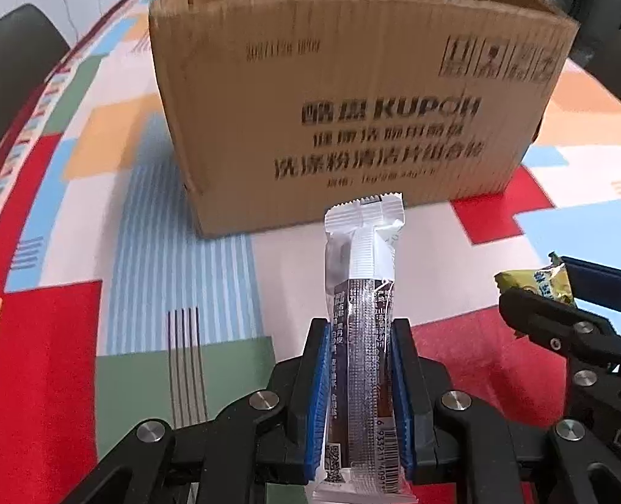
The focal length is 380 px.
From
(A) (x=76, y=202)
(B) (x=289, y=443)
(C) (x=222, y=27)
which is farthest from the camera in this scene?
(A) (x=76, y=202)

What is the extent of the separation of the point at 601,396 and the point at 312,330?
0.087m

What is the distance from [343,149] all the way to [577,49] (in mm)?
1801

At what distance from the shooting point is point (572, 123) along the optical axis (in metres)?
0.345

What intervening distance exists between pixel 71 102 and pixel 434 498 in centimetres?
52.4

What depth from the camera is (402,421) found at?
7.6 cm

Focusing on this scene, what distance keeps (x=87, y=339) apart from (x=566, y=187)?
39.5 centimetres

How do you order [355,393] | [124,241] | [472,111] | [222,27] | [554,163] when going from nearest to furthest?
[355,393] < [222,27] < [472,111] < [124,241] < [554,163]

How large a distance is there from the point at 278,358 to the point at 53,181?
272 millimetres

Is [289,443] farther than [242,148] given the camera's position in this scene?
No

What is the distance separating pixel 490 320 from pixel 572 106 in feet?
1.194

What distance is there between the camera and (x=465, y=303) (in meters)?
0.214

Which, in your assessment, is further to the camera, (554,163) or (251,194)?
(554,163)

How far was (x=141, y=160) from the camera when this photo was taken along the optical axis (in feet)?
0.984

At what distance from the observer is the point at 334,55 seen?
153 mm

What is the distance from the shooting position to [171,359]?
0.648 feet

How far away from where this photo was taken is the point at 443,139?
20.8 cm

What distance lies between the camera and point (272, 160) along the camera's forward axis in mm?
198

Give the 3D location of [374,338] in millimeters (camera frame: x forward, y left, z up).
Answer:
(111, -19, -26)

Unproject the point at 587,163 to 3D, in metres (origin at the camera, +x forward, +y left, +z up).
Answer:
(0.301, -0.283, 0.090)

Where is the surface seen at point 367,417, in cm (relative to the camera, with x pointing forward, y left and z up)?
(10.1, -1.5, -4.8)

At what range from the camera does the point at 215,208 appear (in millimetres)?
220

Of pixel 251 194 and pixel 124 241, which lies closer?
pixel 251 194
